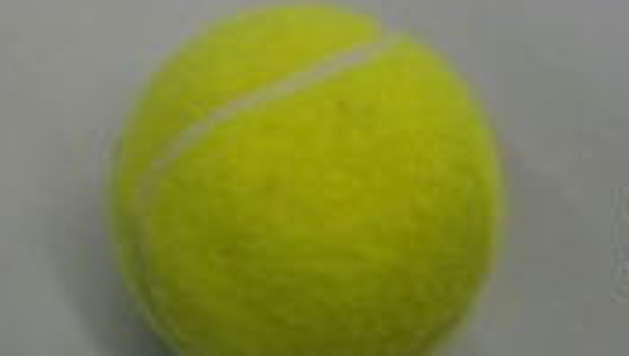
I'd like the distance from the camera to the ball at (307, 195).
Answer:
10.7 centimeters.
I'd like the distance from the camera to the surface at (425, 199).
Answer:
11.2 centimeters.
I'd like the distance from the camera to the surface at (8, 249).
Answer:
16.3 centimeters.
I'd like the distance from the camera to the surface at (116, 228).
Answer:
12.4 centimeters.
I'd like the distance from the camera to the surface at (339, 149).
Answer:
10.9 centimeters.
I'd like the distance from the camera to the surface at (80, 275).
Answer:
16.3 centimeters.
